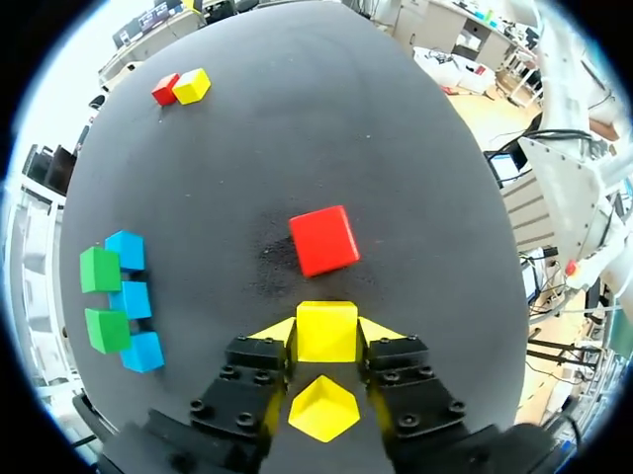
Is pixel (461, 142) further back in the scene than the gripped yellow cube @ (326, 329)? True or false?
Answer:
True.
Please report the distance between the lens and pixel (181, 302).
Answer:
Approx. 12.7 cm.
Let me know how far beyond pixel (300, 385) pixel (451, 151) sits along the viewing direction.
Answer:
Approx. 3.5 cm.
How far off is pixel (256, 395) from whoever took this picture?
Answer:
Approx. 5.2 cm.
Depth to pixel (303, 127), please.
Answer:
Approx. 15.4 cm.
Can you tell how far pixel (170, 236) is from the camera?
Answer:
Approx. 13.6 cm.
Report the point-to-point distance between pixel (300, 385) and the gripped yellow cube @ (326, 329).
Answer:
Approx. 6.4 cm.
